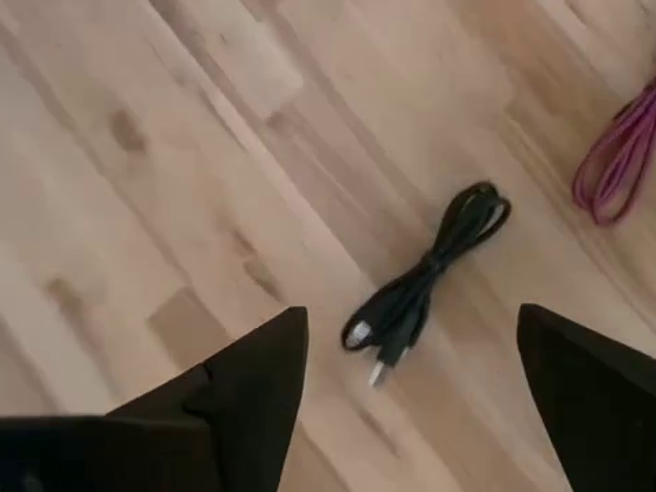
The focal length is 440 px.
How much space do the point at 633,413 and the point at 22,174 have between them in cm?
37.6

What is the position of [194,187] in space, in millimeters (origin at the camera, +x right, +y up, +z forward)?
(-83, 37, 288)

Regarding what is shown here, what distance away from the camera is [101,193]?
30.9 centimetres

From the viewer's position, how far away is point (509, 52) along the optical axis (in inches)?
9.09

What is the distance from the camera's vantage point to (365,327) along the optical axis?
253 mm

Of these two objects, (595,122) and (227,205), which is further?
(227,205)

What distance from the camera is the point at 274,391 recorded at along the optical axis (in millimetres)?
82

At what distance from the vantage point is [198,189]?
0.29 metres

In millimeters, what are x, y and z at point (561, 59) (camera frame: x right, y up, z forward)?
(125, 100, 223)

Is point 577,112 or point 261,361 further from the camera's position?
point 577,112

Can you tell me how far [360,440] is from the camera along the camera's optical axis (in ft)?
0.85

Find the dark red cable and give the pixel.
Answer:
[641,116]

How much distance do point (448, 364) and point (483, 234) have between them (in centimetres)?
7.5

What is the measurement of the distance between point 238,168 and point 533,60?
181 millimetres

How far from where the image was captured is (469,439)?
0.24 m

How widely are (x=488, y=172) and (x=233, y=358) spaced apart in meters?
0.20

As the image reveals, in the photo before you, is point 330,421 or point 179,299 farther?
point 179,299

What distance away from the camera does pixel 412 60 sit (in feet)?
0.81
